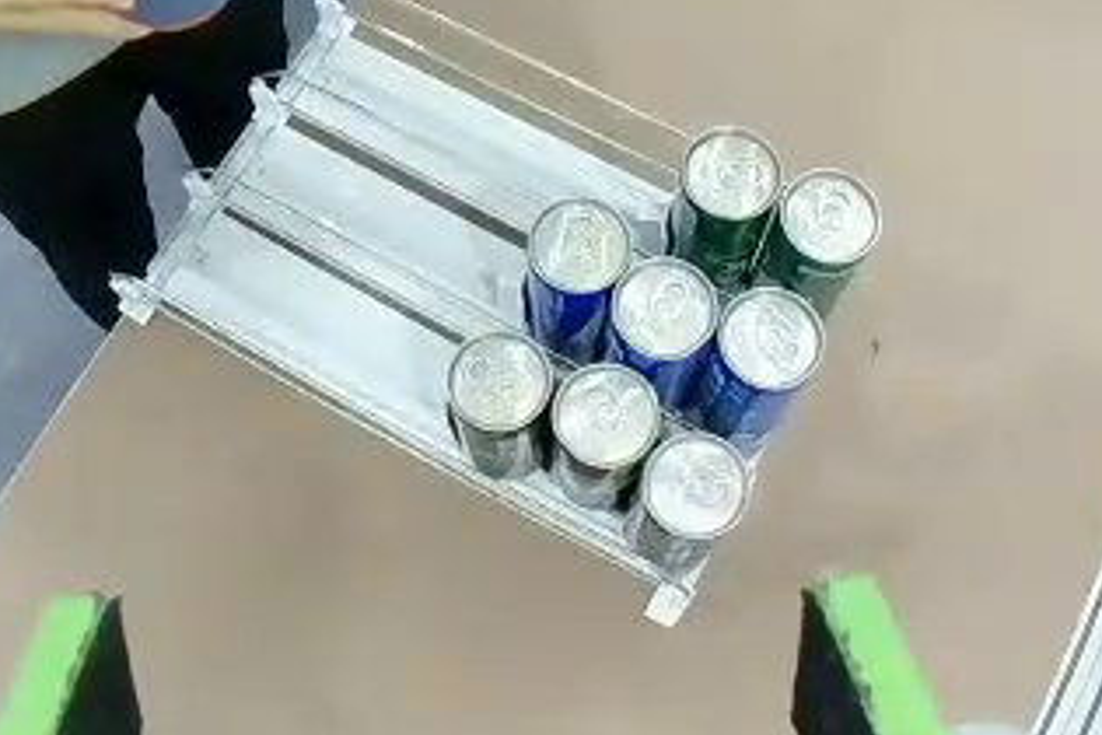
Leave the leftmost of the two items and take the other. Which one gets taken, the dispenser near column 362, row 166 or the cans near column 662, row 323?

the cans

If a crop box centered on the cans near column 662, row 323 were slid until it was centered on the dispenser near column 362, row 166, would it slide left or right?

left

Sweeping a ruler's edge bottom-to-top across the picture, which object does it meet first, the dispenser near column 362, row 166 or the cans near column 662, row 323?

the cans

